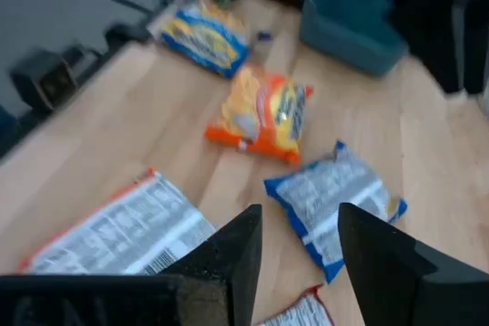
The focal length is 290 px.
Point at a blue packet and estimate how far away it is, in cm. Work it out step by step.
Location: (204, 33)
Edges: (174, 17), (246, 55)
Apparent size = sqrt((246 - 174)**2 + (55 - 17)**2) = 81 px
True size ~ 11.9 cm
Depth = focal length * true size / apparent size = 290 * 11.9 / 81 = 42.6 cm
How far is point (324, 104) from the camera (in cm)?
43.7
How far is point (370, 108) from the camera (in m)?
0.462
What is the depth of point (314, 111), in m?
0.421
